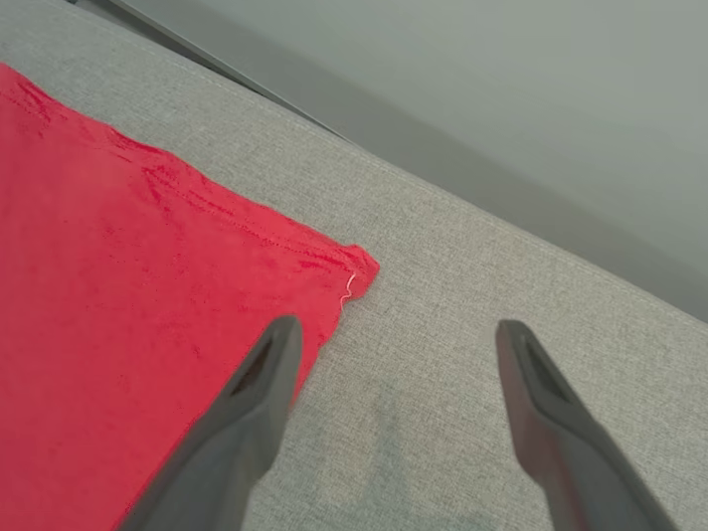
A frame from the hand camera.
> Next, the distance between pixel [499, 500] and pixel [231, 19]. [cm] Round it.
As the crow flies, pixel [499, 500] to pixel [231, 19] is 52 cm.
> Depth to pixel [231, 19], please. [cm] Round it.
The distance between the camera and pixel [231, 19] comes out to 53 cm.
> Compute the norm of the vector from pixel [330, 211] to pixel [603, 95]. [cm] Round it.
Measured in 3D, the distance from pixel [330, 211] to pixel [603, 95] is 21 cm.
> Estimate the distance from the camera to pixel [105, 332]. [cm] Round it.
The camera sees pixel [105, 332] at a depth of 25 cm.
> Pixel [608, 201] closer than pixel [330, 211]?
no
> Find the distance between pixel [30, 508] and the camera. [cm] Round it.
Measured from the camera, pixel [30, 508] is 22 cm away.
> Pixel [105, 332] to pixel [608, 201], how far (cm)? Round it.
A string stretched from pixel [105, 332] to pixel [608, 201] would measure 40 cm.
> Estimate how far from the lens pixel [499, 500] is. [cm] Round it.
Pixel [499, 500] sits 24 cm from the camera.
